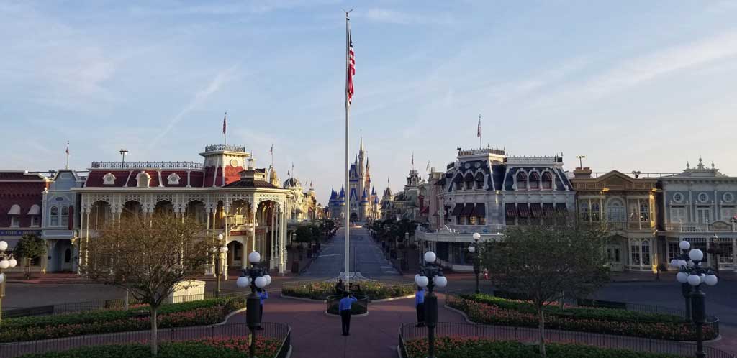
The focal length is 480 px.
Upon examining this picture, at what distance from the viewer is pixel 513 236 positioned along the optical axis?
16.5m

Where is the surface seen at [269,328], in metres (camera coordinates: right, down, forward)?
(-3.92, 5.94, 18.80)

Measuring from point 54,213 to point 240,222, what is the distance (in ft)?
51.8

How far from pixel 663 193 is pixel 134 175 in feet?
150

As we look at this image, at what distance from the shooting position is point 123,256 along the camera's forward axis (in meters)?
14.8

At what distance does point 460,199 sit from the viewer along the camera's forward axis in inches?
1727

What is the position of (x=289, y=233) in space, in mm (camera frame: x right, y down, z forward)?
(-11582, 7986, 69812)

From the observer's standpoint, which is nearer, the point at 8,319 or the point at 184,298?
the point at 8,319

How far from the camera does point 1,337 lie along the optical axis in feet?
56.0

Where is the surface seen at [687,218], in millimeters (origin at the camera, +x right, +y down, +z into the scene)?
(27172, 3400, 40438)

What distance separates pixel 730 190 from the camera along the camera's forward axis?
4059 centimetres

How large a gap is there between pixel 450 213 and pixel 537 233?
2861 cm

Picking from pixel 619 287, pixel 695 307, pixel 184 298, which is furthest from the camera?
pixel 619 287

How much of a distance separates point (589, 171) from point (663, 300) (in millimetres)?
17287

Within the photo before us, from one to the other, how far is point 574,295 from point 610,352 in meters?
1.86

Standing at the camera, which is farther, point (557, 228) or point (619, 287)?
point (619, 287)

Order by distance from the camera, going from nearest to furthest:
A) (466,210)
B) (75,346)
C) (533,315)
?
1. (75,346)
2. (533,315)
3. (466,210)

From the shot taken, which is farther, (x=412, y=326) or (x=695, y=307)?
(x=412, y=326)

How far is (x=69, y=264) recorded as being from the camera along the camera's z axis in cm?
4212

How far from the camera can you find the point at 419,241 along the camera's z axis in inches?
2223

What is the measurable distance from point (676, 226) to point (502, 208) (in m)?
14.2

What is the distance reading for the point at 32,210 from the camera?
40844 millimetres

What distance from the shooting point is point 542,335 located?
13.8 metres
